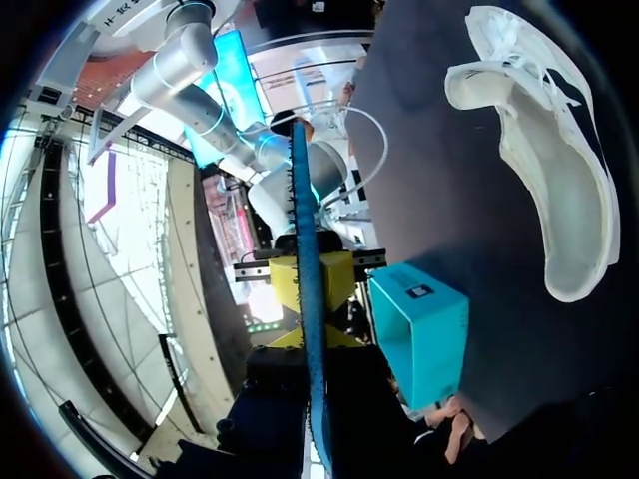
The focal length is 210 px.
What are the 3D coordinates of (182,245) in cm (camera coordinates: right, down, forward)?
(-358.2, 4.2, 477.4)

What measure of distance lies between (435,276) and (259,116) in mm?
1564

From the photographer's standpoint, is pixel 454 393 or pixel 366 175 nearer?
pixel 454 393

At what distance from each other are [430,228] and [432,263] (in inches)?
3.75

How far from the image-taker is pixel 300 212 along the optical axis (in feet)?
0.266

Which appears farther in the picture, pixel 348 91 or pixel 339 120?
pixel 339 120

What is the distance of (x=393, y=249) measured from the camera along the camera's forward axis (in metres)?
0.763

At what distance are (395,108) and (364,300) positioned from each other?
6.296ft

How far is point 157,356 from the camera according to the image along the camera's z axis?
337.1cm

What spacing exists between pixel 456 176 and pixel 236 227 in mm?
6663

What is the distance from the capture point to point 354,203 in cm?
218.0

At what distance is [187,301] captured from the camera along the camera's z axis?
181.54 inches

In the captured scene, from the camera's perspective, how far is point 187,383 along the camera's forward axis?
4067mm

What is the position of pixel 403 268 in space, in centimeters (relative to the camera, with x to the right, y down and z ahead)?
(26.8, 7.6, 61.7)

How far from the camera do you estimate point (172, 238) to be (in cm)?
463.6

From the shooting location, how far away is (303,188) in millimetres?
84

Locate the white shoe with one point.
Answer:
[543,171]

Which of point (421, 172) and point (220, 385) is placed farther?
point (220, 385)
